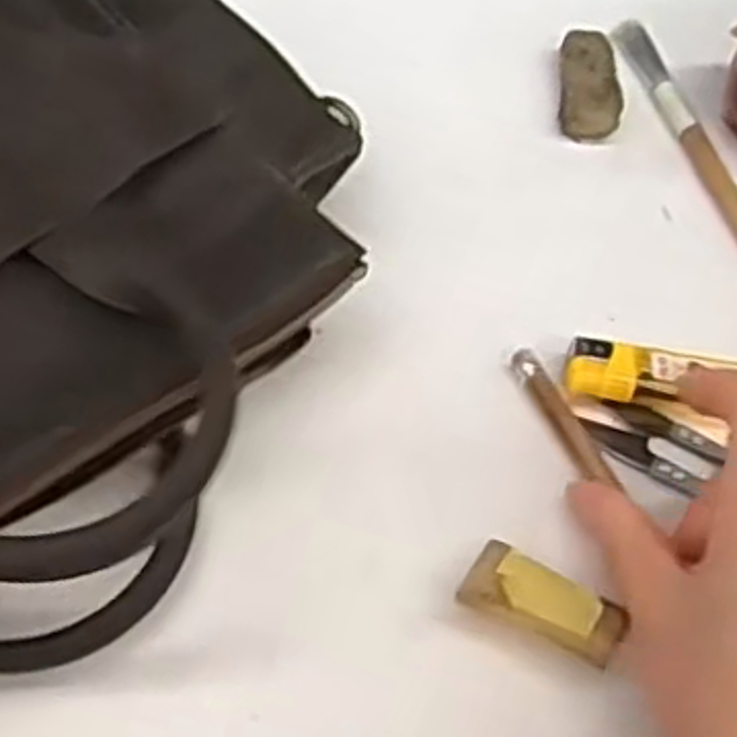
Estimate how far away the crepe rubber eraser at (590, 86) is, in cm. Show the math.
Endpoints: (591, 29), (590, 144)
Real size ≈ 4.5 cm
Size in the image = √((591 − 590)² + (144 − 29)²) = 115 px
Focal length ≈ 1170 px
Depth = focal length × real size ÷ size in the image = 1170 × 4.5 ÷ 115 = 45.8 cm
